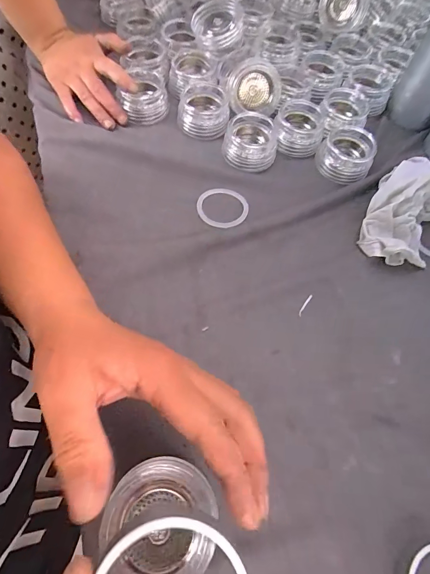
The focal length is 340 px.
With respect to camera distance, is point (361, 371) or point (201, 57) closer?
point (361, 371)

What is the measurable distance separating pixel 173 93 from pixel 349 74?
22.7 centimetres

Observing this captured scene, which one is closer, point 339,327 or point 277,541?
point 277,541

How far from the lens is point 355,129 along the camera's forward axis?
39.0 centimetres

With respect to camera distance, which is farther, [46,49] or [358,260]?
[46,49]

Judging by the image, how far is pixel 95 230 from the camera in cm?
35.1

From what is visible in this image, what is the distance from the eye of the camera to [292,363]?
0.30 m

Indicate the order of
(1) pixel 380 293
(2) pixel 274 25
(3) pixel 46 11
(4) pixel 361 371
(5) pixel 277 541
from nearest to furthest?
1. (5) pixel 277 541
2. (4) pixel 361 371
3. (1) pixel 380 293
4. (3) pixel 46 11
5. (2) pixel 274 25

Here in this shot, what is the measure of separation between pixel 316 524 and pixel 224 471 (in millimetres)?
142

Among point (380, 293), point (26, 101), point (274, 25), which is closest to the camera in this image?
point (380, 293)

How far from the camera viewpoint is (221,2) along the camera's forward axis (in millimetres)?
400

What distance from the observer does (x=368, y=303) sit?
329mm

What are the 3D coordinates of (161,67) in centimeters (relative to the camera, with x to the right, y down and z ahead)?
(-6.6, -27.4, 42.1)

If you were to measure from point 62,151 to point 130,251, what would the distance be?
0.16 meters

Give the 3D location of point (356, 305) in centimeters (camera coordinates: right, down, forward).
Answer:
(13.7, 1.8, 32.7)

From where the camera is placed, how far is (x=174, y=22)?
0.46 metres

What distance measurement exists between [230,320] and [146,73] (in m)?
0.32

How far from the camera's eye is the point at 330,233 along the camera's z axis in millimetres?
359

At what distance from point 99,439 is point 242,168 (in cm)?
32.3

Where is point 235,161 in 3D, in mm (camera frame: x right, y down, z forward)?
(23, -145, 389)

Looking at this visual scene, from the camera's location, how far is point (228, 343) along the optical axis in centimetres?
30.8

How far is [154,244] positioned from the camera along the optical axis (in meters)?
0.34

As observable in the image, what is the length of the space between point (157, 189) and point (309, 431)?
11.39 inches
